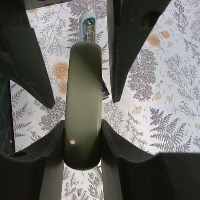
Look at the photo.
What does the beige-olive stapler seen at [83, 95] measure across in inches?
A grasp on the beige-olive stapler seen at [83, 95] requires a jaw opening of about 1.1 inches.

What is the longest measurement of the beige-olive stapler seen at [83, 95] in inches?
At its longest, the beige-olive stapler seen at [83, 95] measures roughly 4.0 inches.

Work out how far the beige-olive stapler seen at [83, 95] is from the camera's viewpoint. Use inches.
Looking through the camera, the beige-olive stapler seen at [83, 95] is about 4.9 inches away.

